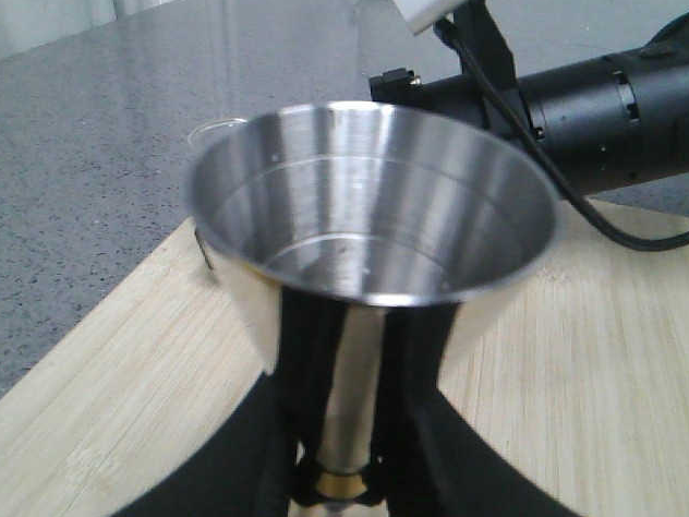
Q: Please report the distance between the lens and the gold waist at 342,482. Reply in plain English.
A: 9.7 cm or so.
Q: Which has the larger distance to the camera, the spot at 343,431 or the spot at 552,135? Reply in plain English.
A: The spot at 552,135 is the more distant one.
Q: Is the spot at 661,350 or the spot at 677,272 the nearer one? Reply in plain English.
A: The spot at 661,350 is nearer.
Q: How much more remote from the camera is the spot at 155,392 than the spot at 355,135? Reply in plain English.
A: It's 11.1 cm farther away.
